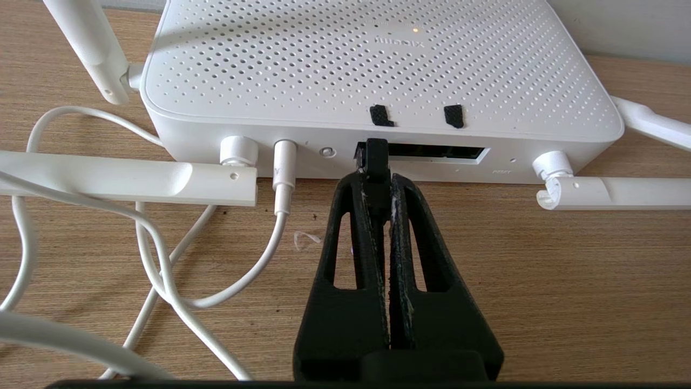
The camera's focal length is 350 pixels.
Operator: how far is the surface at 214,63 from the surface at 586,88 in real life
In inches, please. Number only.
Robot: 6
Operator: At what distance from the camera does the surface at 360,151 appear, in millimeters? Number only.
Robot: 131
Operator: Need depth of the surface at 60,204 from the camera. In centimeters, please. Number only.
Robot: 13
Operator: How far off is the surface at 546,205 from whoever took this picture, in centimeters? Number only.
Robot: 14
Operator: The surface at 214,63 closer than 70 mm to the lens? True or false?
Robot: False.
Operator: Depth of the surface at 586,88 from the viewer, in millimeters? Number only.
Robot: 157
